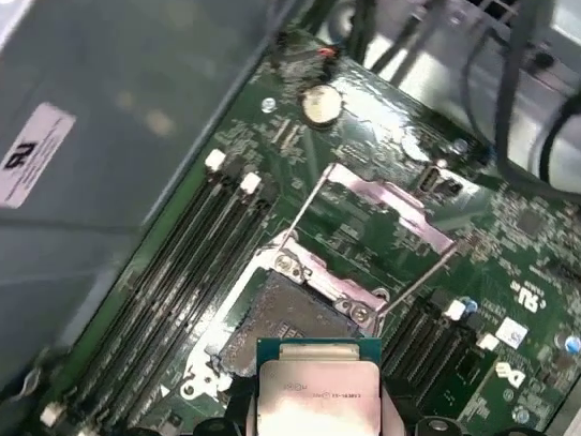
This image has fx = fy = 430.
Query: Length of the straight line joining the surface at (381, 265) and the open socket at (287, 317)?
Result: About 5.5 cm.
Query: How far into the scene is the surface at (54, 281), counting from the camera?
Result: About 16.7 cm.
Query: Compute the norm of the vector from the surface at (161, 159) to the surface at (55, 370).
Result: About 12.6 cm.
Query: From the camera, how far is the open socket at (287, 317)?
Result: About 21.5 cm.
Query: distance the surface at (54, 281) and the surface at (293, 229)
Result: About 11.0 cm.
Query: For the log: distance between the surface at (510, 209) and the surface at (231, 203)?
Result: About 14.5 cm.
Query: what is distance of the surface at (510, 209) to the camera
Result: About 21.8 cm.
